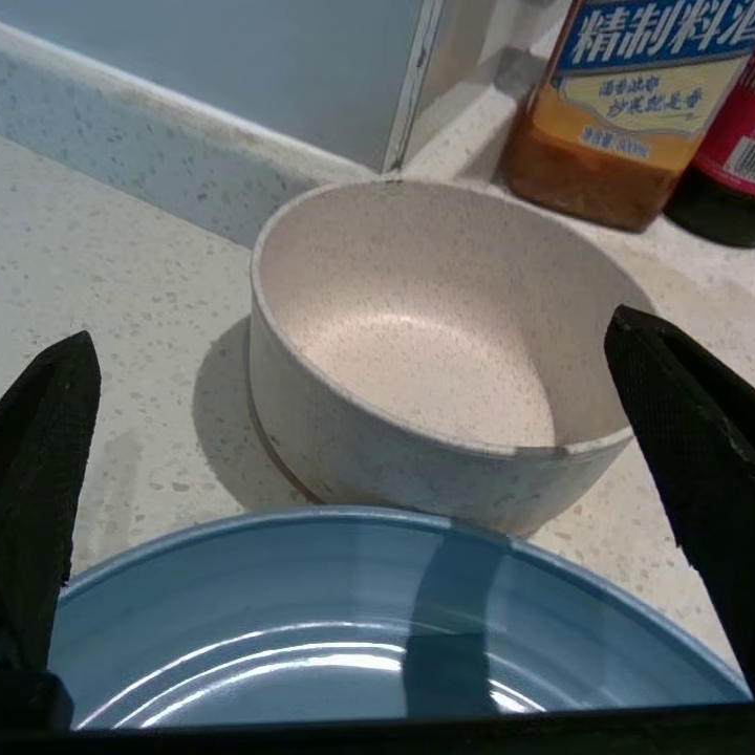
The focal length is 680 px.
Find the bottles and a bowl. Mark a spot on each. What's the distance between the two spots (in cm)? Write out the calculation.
Bottles: pixel (641, 95), depth ≈ 28.2 cm
Bowl: pixel (432, 356), depth ≈ 23.4 cm
Difference across the image ≈ 14.8 cm
Depth difference = 28.2 - 23.4 = 4.8 cm
Total distance = √(difference across the image² + depth difference²) = √(14.8² + 4.8²) = 15.6 cm
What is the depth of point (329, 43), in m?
0.22
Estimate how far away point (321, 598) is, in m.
0.16
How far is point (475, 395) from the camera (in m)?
0.22
